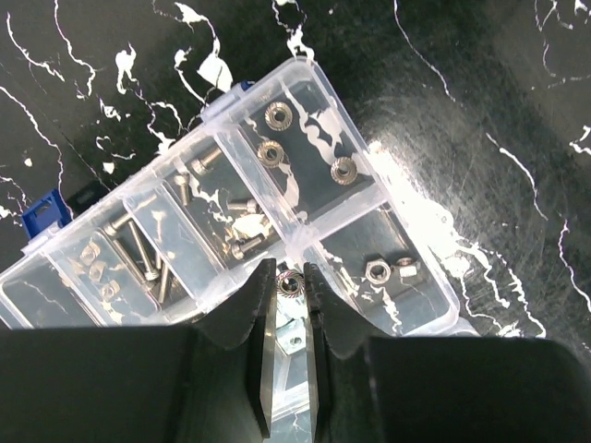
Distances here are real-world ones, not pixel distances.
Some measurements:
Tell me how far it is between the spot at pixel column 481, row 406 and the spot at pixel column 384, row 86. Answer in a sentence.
From the spot at pixel column 481, row 406 to the spot at pixel column 384, row 86 it is 6.5in.

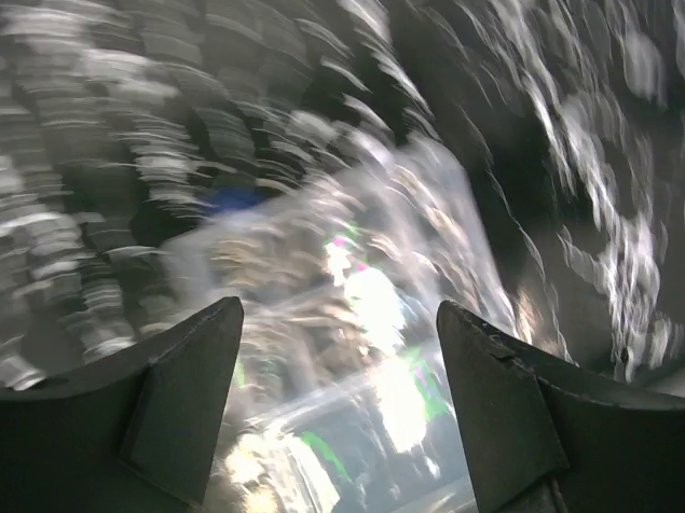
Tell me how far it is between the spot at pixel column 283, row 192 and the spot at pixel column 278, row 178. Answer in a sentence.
From the spot at pixel column 283, row 192 to the spot at pixel column 278, row 178 it is 0.4in.

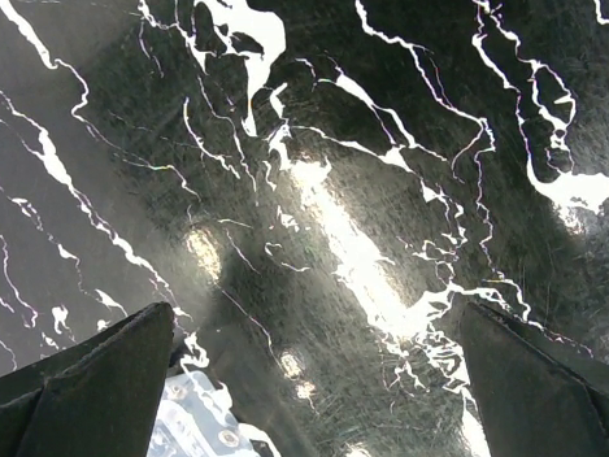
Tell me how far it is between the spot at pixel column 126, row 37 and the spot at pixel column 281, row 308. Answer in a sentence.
From the spot at pixel column 126, row 37 to the spot at pixel column 281, row 308 it is 5.5in.

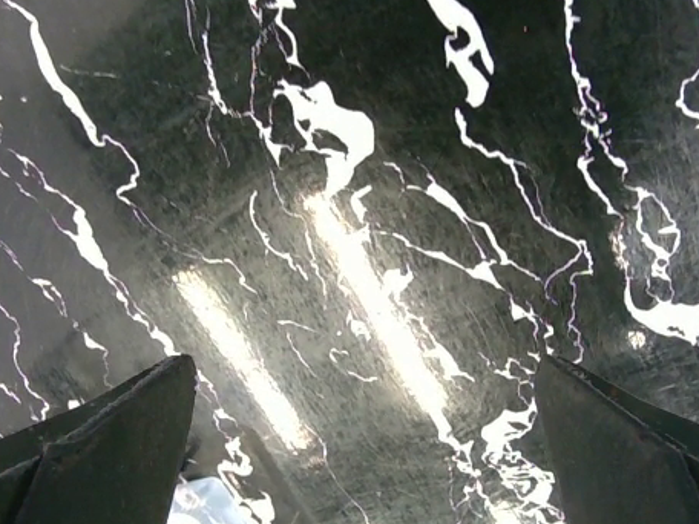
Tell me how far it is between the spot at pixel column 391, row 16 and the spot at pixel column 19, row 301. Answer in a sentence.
From the spot at pixel column 391, row 16 to the spot at pixel column 19, row 301 it is 8.6in.

